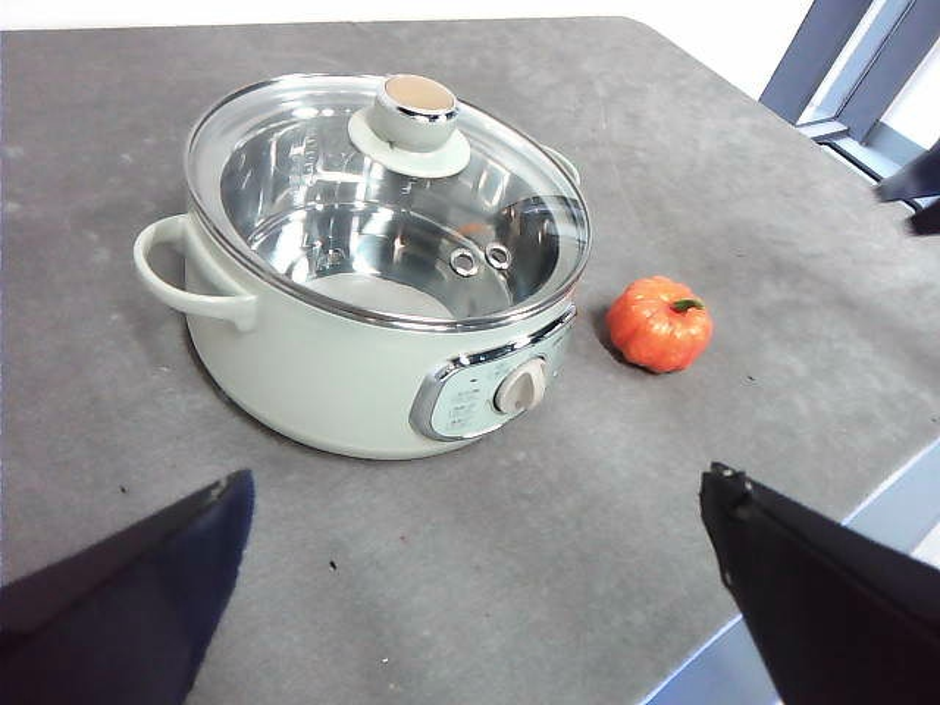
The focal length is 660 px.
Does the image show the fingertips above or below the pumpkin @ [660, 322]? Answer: Below.
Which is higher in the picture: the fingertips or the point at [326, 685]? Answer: The fingertips.
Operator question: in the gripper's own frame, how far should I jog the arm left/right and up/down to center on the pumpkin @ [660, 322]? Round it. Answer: 0.14 metres right and 0.09 metres down.
